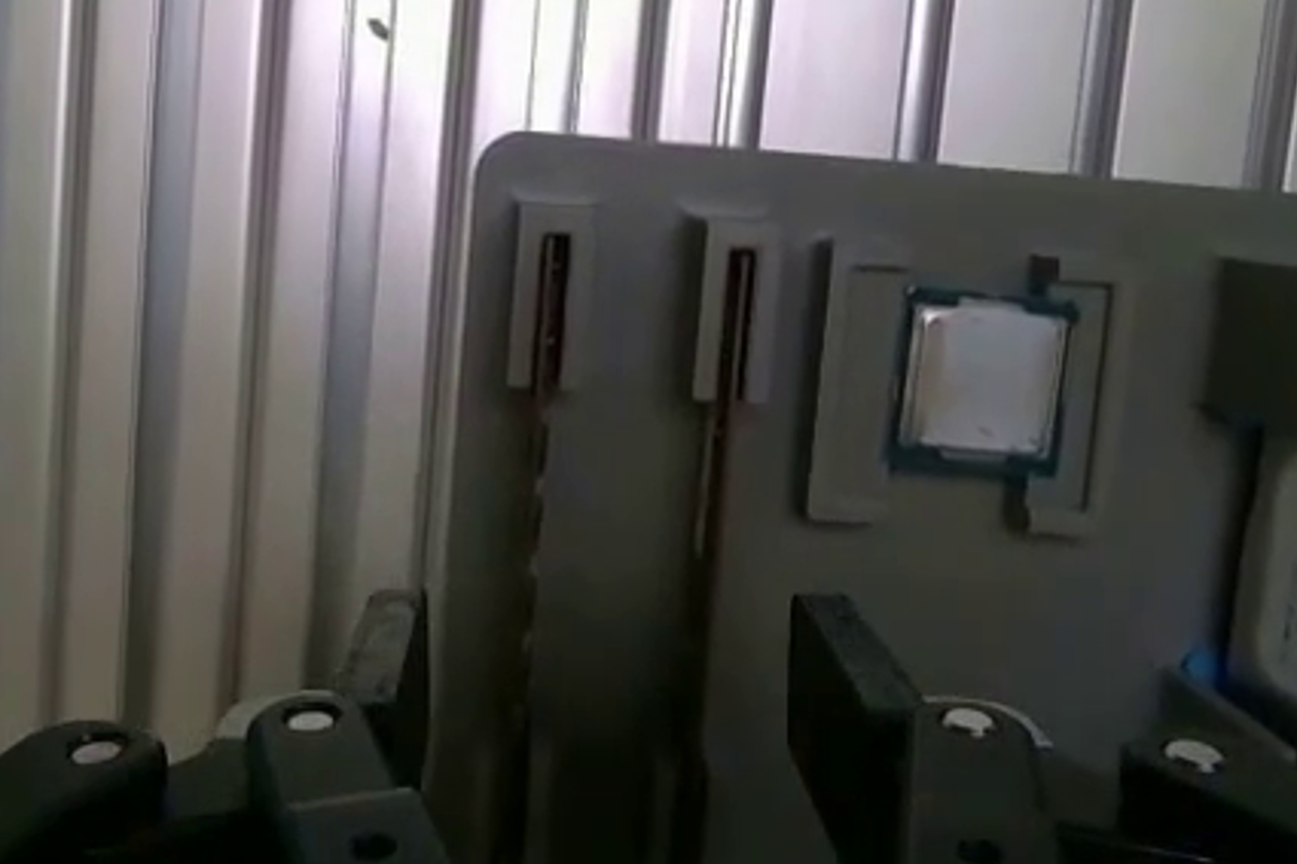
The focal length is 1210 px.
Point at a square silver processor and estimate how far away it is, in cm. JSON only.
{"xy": [984, 355], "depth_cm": 24.5}
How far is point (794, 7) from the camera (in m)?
0.256
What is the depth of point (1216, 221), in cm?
25.5
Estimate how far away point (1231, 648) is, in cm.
25.8
